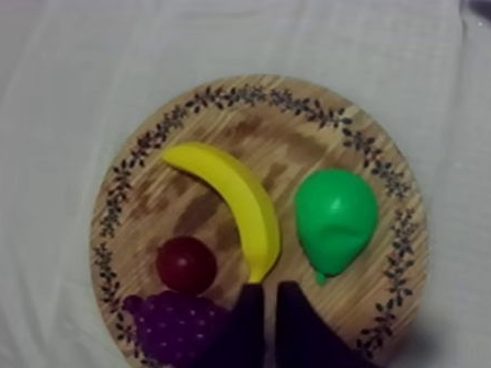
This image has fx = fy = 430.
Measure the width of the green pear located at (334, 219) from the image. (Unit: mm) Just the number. 68
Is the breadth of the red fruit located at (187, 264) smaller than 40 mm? no
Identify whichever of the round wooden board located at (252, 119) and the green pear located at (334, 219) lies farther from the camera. round wooden board
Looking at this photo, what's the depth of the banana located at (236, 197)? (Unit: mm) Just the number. 358
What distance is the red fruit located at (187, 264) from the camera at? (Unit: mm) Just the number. 357
